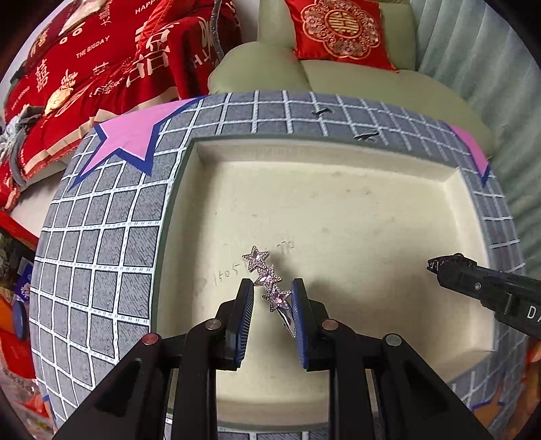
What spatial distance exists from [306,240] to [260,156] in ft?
0.282

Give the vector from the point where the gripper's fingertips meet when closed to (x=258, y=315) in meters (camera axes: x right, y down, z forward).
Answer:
(-0.009, 0.023, 0.004)

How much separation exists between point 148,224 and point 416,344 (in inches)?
9.95

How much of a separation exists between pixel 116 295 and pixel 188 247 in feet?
0.275

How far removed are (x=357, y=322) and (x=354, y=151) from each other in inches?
5.63

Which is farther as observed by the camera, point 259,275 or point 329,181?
point 329,181

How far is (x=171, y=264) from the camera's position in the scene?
0.131m

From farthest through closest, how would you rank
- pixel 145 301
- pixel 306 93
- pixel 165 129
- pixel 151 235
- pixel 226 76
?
pixel 226 76
pixel 306 93
pixel 165 129
pixel 151 235
pixel 145 301

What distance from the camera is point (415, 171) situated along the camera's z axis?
18.1 cm

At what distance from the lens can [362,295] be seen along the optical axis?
0.460 feet

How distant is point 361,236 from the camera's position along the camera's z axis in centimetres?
15.9

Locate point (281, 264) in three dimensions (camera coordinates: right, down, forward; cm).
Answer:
(0.6, 2.4, 14.9)

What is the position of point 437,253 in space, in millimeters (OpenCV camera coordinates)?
(157, 21, 154)

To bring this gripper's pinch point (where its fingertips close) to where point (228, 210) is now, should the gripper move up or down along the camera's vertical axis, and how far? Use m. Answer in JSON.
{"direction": "up", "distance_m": 0.052}

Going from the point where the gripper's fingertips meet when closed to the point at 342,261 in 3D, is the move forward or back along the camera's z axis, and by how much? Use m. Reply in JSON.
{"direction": "forward", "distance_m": 0.020}

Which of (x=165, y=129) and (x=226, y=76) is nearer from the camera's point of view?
(x=165, y=129)

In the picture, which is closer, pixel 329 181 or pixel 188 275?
pixel 188 275

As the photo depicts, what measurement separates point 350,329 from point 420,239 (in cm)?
13.9

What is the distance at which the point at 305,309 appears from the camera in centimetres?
9.0

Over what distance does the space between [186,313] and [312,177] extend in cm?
15.2

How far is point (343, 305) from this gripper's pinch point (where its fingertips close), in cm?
5.4

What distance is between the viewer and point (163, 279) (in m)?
0.119

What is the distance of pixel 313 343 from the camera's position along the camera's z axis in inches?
2.82

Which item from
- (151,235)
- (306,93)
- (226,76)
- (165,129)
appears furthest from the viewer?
(226,76)

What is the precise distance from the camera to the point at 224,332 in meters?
0.076

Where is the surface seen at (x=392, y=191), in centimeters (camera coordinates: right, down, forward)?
(11.7, -3.9, 17.8)

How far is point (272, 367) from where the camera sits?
12.1 cm
